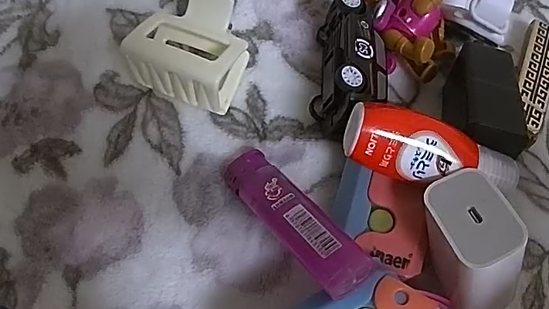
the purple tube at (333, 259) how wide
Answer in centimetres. 2
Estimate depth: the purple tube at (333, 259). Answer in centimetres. 16
